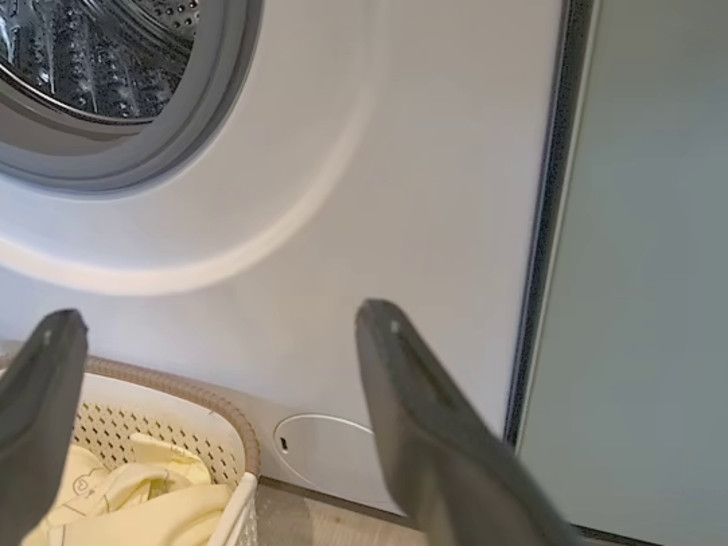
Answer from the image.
From where this photo was taken, how far away is pixel 209,300? 431 mm
depth from camera for pixel 616,49 268 mm
what depth is pixel 34,444 at 70 mm
Give an estimate of the distance between pixel 616,49 and pixel 209,300. 277 mm
Do you think pixel 172,340 or pixel 400,191 is closer to the camera? Pixel 400,191
How far does pixel 576,460 lie from the point of view of this shot? 439 mm
In this picture, how far from the camera is pixel 720,396? 374 mm
Next, the distance between pixel 400,191 and pixel 720,396. 193 mm
